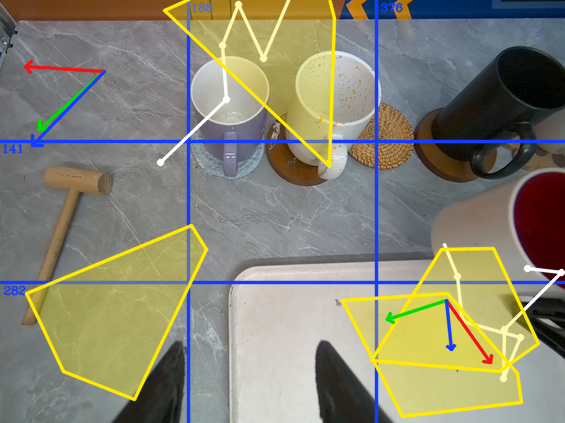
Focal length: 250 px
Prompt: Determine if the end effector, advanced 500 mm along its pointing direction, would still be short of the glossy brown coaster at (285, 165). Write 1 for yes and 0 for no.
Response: 0

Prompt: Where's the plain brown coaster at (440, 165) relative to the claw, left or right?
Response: Right.

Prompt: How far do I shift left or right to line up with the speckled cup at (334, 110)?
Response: Right by 111 mm.

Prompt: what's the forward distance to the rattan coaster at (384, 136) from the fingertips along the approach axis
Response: 306 mm.

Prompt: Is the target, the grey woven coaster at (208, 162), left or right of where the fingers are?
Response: Left.

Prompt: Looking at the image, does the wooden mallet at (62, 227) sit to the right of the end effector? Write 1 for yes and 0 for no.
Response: 0

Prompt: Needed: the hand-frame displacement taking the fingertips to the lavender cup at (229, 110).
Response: Left by 32 mm, then up by 55 mm, then forward by 310 mm.

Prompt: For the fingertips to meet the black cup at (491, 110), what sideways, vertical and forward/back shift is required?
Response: Right by 267 mm, then up by 62 mm, then forward by 233 mm.

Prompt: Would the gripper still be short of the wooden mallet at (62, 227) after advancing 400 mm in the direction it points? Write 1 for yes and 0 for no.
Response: 0

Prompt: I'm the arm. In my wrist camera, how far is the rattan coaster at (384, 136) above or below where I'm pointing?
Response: Up by 22 mm.

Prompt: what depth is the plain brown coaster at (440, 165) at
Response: 339 mm.

